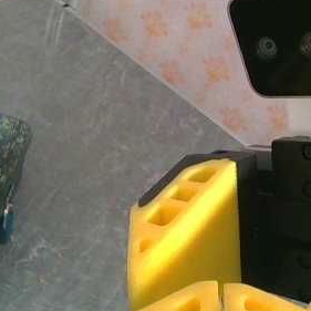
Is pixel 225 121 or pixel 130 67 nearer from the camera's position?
pixel 130 67

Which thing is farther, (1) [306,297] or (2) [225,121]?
(2) [225,121]

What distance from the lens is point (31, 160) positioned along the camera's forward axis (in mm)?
535

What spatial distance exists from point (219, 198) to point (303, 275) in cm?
5.1

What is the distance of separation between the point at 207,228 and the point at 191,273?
16 mm

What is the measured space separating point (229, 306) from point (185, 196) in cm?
7.7

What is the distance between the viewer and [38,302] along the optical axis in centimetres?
42.5

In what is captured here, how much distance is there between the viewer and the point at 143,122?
64.7 centimetres

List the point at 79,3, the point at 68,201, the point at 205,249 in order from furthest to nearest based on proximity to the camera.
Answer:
1. the point at 79,3
2. the point at 68,201
3. the point at 205,249

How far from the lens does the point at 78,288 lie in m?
0.446

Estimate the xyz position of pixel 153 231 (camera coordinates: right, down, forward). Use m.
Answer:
(0.000, 0.024, 0.138)

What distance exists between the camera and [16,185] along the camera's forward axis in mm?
494

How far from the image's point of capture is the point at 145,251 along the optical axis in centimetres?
13.1

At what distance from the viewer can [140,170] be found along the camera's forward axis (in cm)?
58.1

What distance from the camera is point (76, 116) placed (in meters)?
0.608

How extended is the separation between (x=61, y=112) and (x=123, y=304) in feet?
0.907

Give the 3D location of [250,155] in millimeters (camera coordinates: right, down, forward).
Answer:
(38, 0, 169)
